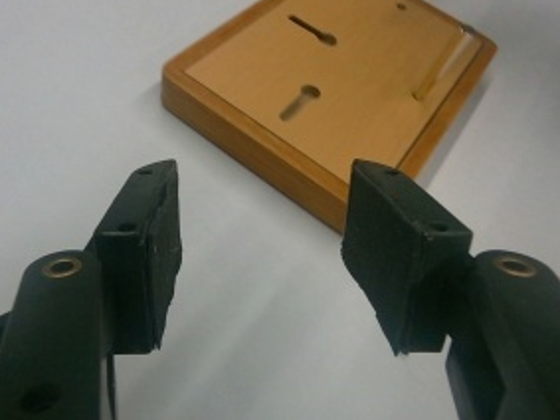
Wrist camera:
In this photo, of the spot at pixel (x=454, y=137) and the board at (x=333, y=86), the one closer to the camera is the board at (x=333, y=86).
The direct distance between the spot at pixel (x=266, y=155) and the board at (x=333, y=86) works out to 5.8 cm.
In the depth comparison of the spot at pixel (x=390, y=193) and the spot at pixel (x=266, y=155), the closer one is the spot at pixel (x=390, y=193).
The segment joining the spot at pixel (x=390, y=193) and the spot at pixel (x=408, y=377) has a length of 10.6 cm.
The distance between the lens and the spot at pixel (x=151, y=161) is 19.1 cm.
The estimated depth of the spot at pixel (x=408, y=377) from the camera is 17.0 cm.
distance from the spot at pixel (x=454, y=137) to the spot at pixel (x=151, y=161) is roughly 17.0 cm
